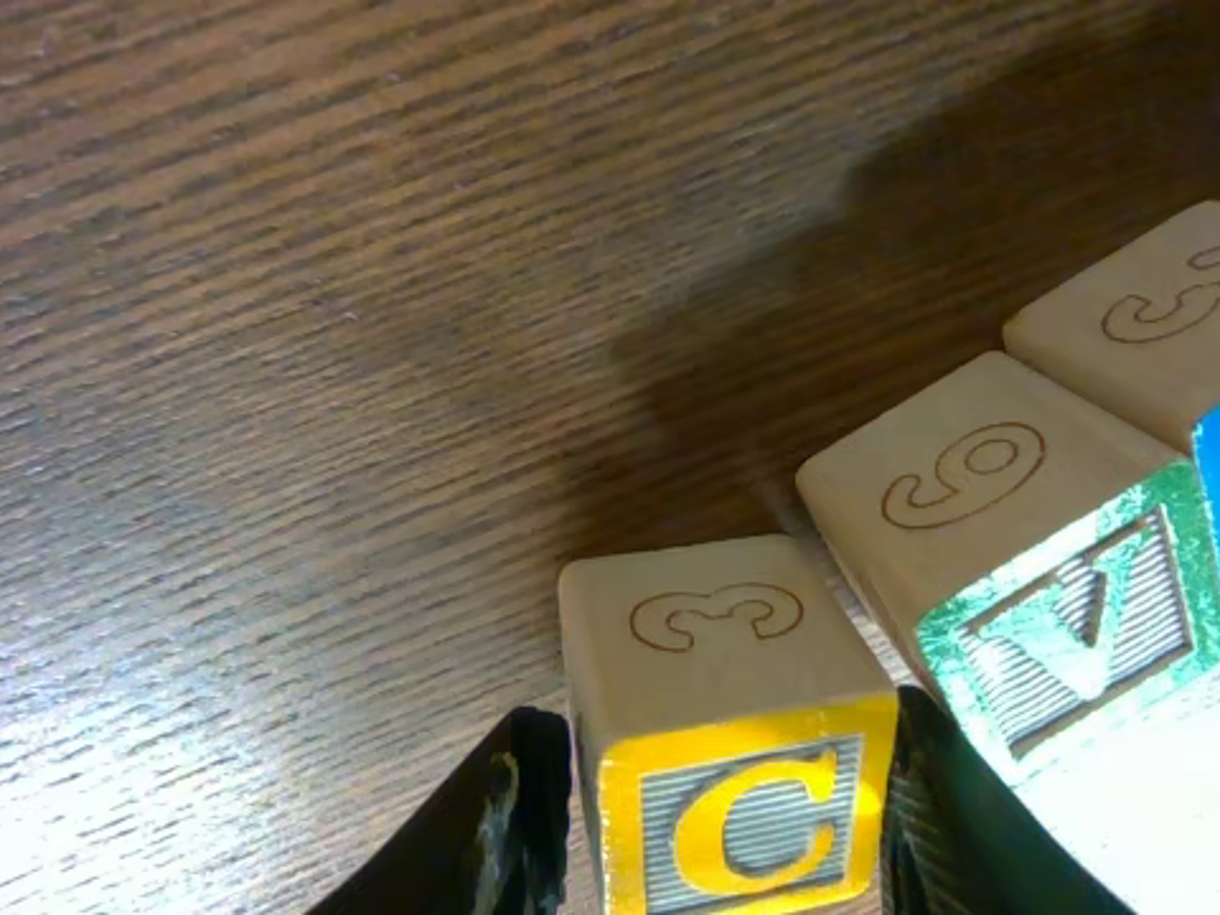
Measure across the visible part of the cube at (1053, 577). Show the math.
True size ≈ 4.1 cm
Edges: (937, 385), (1134, 711)
Size in pixels = √((1134 - 937)² + (711 - 385)²) = 381 px
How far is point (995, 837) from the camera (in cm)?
6.3
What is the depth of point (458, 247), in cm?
8.0
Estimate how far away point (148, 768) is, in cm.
9.7
